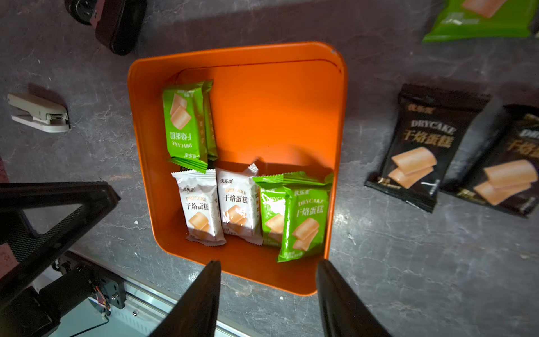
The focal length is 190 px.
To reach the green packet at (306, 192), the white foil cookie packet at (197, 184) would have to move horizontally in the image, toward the right.
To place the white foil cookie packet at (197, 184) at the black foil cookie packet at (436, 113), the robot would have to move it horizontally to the right in the image.
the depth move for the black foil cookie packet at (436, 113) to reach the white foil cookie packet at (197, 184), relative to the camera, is farther
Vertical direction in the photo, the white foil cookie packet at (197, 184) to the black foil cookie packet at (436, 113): up.
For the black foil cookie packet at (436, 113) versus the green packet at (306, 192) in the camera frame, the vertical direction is up.
